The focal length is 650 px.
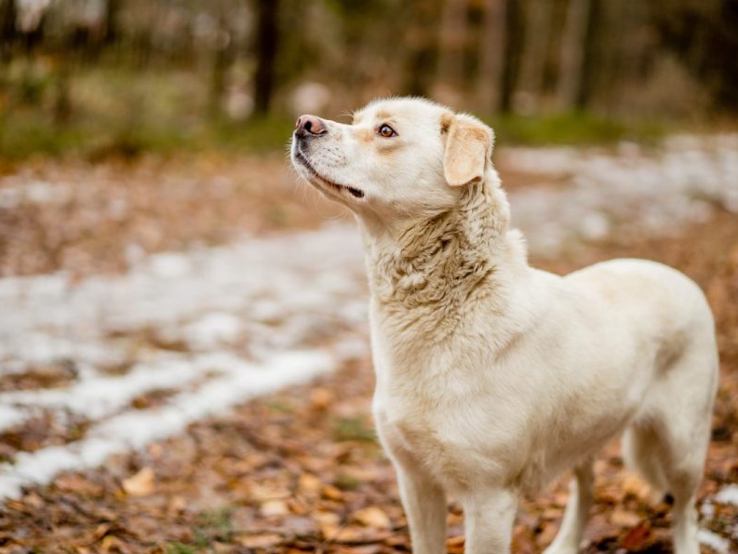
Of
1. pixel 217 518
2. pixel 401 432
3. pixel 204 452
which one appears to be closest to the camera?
pixel 401 432

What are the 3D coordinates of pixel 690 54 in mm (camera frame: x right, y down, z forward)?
(10480, -7260, 21253)

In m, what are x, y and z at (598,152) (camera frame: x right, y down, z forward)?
(5.24, -2.84, 14.85)

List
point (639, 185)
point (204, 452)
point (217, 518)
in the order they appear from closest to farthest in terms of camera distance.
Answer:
1. point (217, 518)
2. point (204, 452)
3. point (639, 185)

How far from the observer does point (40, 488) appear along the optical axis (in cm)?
323

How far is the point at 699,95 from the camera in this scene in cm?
2160

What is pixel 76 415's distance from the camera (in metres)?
3.94

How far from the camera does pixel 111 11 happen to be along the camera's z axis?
12.0 metres

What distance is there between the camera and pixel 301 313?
6180 millimetres

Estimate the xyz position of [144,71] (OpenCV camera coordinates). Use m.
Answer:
(-4.13, -3.78, 11.98)

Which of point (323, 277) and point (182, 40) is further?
point (182, 40)

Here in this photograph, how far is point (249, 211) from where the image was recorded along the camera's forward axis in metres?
9.06

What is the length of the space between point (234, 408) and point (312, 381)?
0.75 m

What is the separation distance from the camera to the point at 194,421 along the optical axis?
4.19 metres

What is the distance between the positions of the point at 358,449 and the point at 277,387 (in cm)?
90

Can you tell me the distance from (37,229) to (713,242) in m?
7.90

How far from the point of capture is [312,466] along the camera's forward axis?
13.0 feet

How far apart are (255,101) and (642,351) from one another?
1270 cm

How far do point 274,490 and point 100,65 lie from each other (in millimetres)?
9877

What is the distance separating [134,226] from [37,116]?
3.99 metres

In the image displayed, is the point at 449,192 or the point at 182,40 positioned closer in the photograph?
the point at 449,192

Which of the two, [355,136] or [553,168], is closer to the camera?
[355,136]

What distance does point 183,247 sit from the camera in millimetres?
7458
